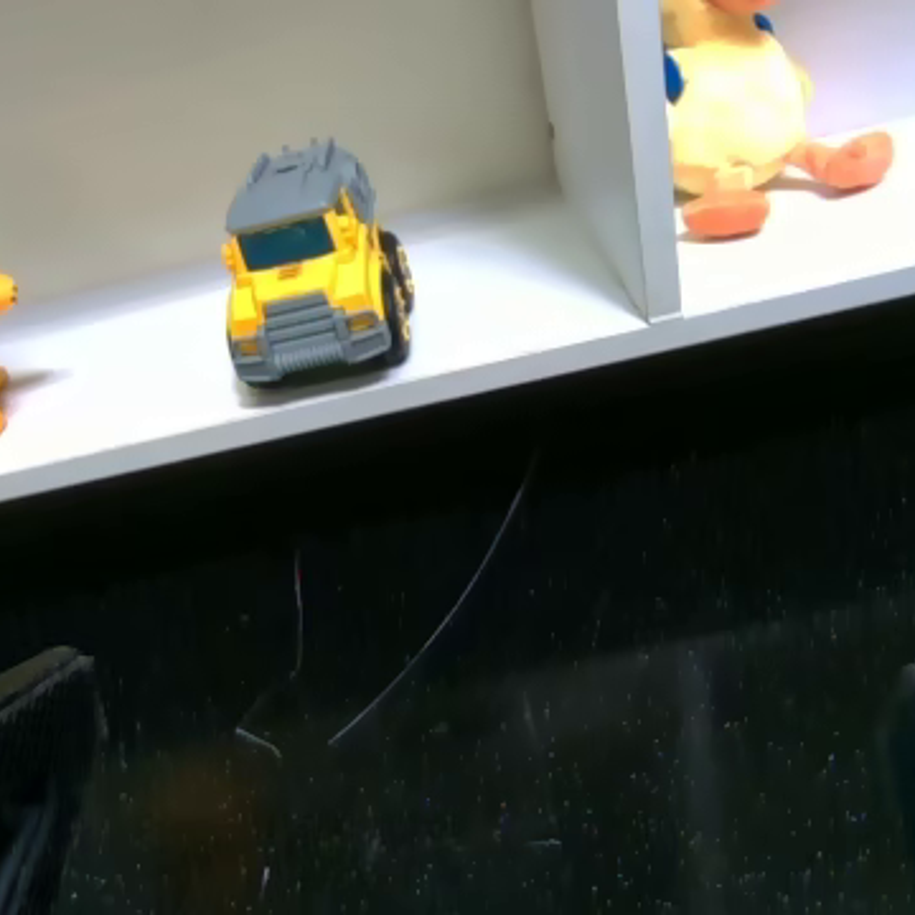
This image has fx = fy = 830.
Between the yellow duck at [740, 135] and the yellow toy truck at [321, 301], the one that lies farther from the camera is the yellow duck.
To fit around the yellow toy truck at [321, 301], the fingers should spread 7 cm.
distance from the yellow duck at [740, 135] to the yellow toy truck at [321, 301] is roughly 19 cm
